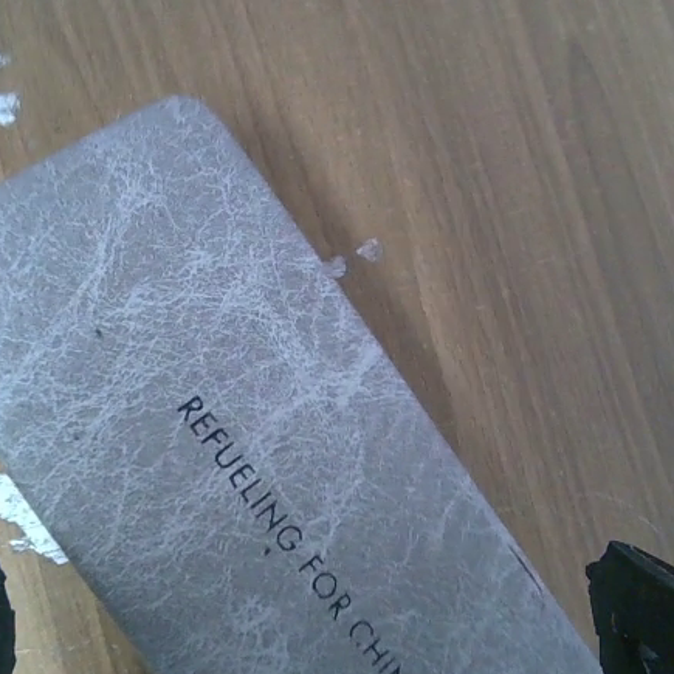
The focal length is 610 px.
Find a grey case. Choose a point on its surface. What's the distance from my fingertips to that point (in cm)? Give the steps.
Where the fingertips would meet: at (301, 582), depth ≈ 9.6 cm
Grey case: at (126, 310), depth ≈ 10.2 cm
Forward = object depth − fingertip depth = 10.2 − 9.6 = 0.6 cm
Right of the fingertips ≈ -2.9 cm
Down from the fingertips ≈ -4.4 cm
Distance = √(forward² + right² + down²) = √(0.6² + (-2.9)² + (-4.4)²) = 5.3 cm
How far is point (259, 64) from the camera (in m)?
0.150
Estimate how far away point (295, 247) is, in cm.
11.0
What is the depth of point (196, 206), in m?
0.107
